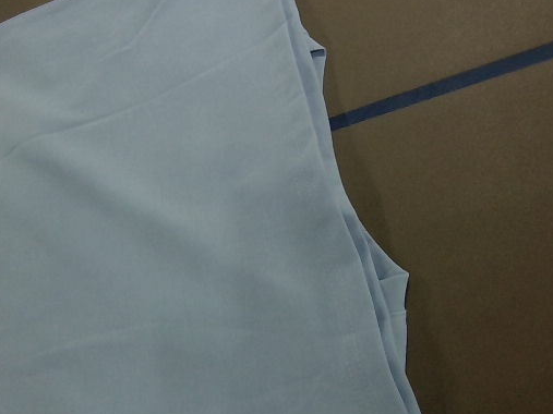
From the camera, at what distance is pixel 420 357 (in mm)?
250

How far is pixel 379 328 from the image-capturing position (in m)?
0.259

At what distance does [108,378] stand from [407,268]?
19.0cm

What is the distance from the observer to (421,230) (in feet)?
0.890

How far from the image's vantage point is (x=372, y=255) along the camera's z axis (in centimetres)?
27.5

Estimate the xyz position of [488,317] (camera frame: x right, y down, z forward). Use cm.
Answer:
(10.0, 5.3, 24.6)

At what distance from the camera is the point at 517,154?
0.875 feet

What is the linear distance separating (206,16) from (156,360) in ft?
0.840

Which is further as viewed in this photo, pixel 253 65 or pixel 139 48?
pixel 139 48

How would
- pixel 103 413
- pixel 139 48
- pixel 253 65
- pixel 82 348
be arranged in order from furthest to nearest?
pixel 139 48 → pixel 253 65 → pixel 82 348 → pixel 103 413

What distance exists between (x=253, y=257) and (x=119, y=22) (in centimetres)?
26.0

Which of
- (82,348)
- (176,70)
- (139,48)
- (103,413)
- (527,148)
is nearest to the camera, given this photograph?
(527,148)

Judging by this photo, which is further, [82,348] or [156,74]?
[156,74]

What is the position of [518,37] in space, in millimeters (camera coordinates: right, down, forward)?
(137, -96, 289)

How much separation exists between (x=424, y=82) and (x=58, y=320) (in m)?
0.281

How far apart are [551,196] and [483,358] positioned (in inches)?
3.40

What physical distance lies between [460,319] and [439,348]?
0.057ft

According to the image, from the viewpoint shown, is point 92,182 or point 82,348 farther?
point 92,182

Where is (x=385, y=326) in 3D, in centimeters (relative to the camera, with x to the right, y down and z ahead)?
(5.5, 6.0, 25.8)

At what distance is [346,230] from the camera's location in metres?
0.281

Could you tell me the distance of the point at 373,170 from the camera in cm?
29.3

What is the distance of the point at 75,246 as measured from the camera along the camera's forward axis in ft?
1.161

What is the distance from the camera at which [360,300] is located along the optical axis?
26.6cm
